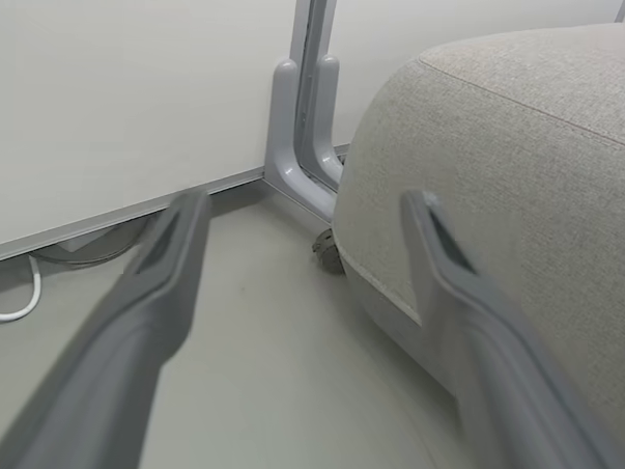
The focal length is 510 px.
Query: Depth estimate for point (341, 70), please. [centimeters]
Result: 75.0
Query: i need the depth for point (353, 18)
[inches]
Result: 27.6
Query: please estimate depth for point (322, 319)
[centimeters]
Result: 62.8
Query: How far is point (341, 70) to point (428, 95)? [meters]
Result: 0.359
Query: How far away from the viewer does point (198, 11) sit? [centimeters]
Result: 53.8
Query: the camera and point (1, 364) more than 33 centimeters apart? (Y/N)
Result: Y
